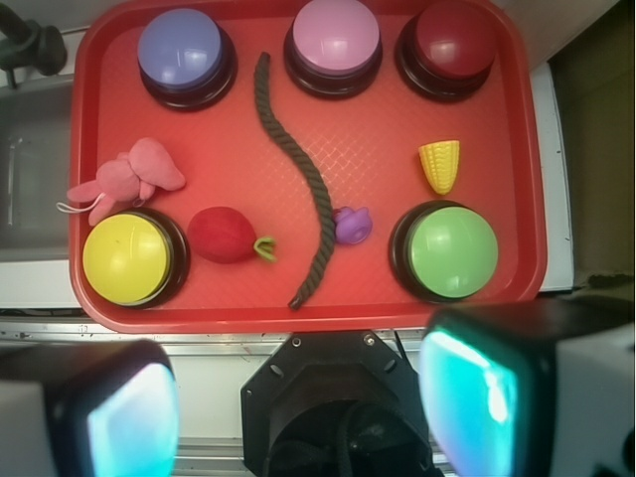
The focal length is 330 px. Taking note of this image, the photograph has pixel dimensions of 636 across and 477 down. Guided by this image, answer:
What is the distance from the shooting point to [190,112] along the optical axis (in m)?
0.28

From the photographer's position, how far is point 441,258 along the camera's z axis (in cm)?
25.5

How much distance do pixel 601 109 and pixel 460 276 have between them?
7.92 inches

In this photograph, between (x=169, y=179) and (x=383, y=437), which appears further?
(x=169, y=179)

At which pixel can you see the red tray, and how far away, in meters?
(517, 149), 0.287 meters

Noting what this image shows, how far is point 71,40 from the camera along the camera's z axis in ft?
0.95

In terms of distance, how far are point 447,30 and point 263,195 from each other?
20.4cm

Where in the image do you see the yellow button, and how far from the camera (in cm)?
(124, 256), 24.6 cm

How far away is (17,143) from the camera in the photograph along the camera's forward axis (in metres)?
0.29

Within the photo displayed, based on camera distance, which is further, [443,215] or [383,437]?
[443,215]

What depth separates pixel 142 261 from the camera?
0.813 ft

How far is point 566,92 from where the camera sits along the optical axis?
29.3 cm

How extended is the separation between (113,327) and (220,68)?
23.5 centimetres

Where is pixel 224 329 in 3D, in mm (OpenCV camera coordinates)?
(-65, 72, 271)

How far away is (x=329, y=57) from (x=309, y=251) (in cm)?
15.7

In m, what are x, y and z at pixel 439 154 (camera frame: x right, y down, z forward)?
(0.112, -0.072, 0.262)

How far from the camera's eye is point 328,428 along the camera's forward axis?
0.20 meters

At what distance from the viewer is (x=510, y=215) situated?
288mm
